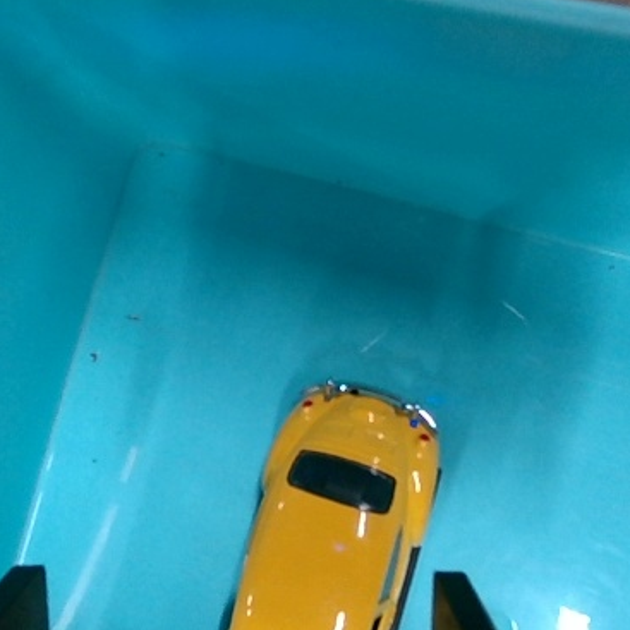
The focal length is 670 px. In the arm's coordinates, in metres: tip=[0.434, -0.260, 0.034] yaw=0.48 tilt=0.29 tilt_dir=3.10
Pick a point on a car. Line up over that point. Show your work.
Car: pixel (328, 599)
Spot straight below the gripper: (252, 578)
Offset right in the image ≈ 0.020 m
Offset up in the image ≈ -0.005 m
Image right, in the arm's axes = (cos(yaw), sin(yaw)) = (cos(0.48), sin(0.48)) = (0.887, 0.462)
Image up, in the arm's axes = (-sin(yaw), cos(yaw)) = (-0.462, 0.887)
Move = offset right * image right + offset up * image up = 0.020 * (0.887, 0.462) + (-0.005) * (-0.462, 0.887) = (0.020, 0.005) m
Target = tip + move = (0.434, -0.260) + (0.020, 0.005) = (0.454, -0.255) m
Length of the move = sqrt(0.020^2 + 0.005^2) = 0.021 m
Lined up before moving (within 0.02 m)? 0.021 >= 0.02, so no
